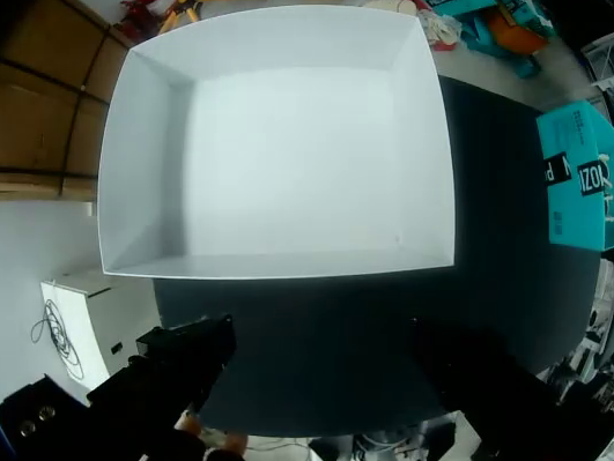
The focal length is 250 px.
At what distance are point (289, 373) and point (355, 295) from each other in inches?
6.80

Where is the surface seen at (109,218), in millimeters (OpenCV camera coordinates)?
(-243, -12, 228)

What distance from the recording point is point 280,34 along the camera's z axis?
24.9 centimetres

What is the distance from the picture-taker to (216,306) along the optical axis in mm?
350

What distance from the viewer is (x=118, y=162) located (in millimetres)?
237

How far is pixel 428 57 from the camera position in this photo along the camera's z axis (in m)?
0.201

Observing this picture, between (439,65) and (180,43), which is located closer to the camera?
(180,43)

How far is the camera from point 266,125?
33.4cm

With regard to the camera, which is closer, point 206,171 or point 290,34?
point 290,34

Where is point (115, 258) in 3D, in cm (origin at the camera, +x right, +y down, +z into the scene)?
(-24.1, 3.7, 23.7)

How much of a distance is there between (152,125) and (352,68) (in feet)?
1.079

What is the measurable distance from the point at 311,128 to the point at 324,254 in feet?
0.591

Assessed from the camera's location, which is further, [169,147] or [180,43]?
[169,147]

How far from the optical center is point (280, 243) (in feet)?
1.121

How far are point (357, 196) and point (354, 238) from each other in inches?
2.31

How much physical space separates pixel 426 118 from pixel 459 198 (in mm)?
170

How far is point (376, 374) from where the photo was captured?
0.351 meters

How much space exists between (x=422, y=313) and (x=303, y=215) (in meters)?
0.244

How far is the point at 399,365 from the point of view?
0.349 metres

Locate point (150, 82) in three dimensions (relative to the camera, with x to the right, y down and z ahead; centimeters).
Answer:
(-24.5, -22.7, 27.1)

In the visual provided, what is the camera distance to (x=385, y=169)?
0.334 m
